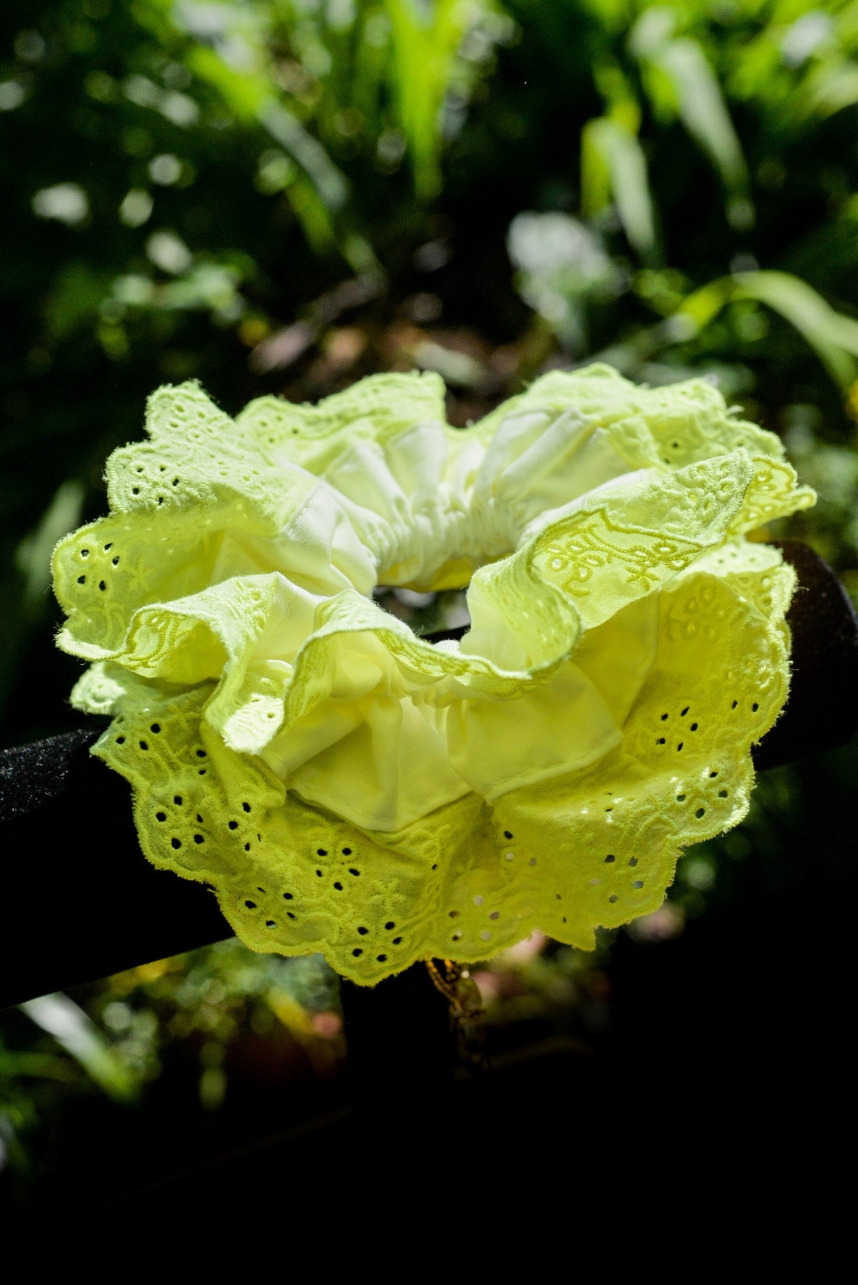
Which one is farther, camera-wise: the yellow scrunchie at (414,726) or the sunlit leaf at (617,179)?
The more distant is the sunlit leaf.
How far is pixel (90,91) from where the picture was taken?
Roughly 55 centimetres from the viewpoint.
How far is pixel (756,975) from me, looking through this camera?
53 centimetres, roughly.
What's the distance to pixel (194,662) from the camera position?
Maybe 27 centimetres.
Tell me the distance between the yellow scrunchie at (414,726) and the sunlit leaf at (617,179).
Looks like 35 centimetres.
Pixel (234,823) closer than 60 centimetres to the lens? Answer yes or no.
Yes
